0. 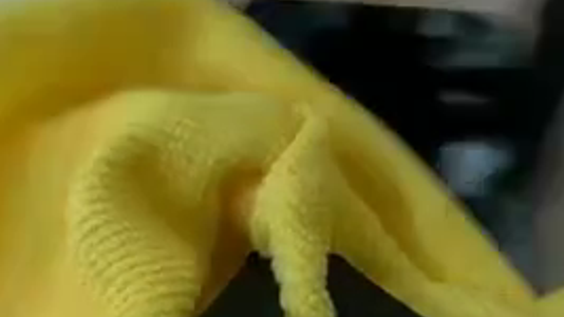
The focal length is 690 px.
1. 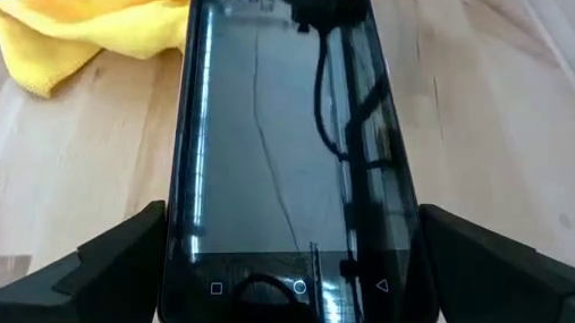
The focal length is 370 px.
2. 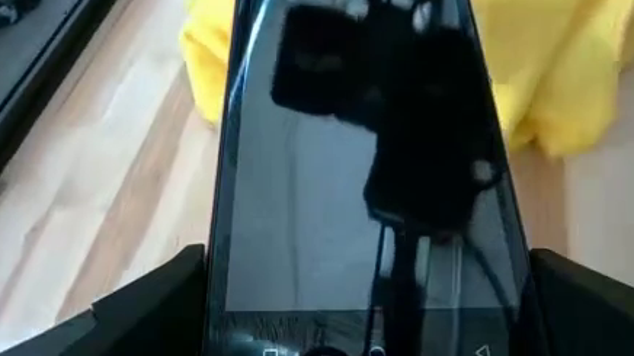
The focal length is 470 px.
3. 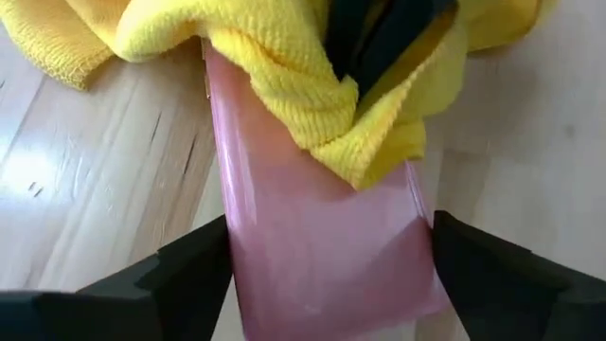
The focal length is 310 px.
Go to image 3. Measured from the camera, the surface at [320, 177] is 10 centimeters away.
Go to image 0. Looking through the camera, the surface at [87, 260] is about 9 centimeters away.
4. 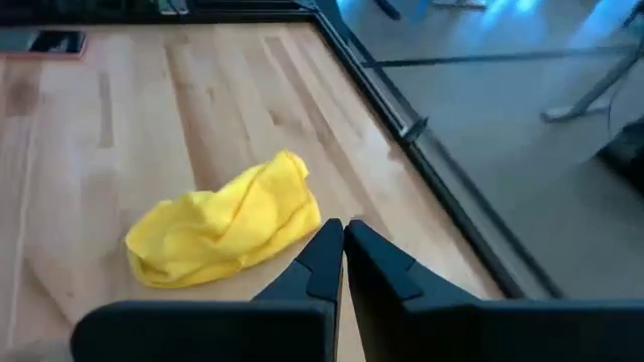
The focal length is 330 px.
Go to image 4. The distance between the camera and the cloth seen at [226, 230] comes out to 35 centimeters.
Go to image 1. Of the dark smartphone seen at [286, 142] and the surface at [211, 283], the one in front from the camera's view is the surface at [211, 283].
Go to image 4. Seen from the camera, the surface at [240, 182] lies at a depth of 39 centimeters.
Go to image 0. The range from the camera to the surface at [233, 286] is 9 centimeters.
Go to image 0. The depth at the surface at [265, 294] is 9 centimeters.
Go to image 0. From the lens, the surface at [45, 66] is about 11 centimeters away.
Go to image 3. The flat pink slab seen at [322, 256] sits 9 centimeters from the camera.
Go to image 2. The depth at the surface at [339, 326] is 9 centimeters.
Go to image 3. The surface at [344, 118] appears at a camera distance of 9 centimeters.
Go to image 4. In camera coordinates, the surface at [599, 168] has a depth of 203 centimeters.
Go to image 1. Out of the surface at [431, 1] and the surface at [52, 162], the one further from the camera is the surface at [431, 1].
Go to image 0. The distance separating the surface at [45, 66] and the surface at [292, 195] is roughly 5 centimeters.
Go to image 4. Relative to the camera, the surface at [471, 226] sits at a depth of 47 centimeters.
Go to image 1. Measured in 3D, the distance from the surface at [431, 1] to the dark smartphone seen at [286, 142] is 24 centimeters.
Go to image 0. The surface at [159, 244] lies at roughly 9 centimeters from the camera.
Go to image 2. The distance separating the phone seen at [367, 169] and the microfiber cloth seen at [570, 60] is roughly 13 centimeters.
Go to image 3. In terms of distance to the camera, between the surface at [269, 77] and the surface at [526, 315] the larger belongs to the surface at [269, 77].
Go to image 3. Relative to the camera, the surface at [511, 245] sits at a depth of 8 centimeters.
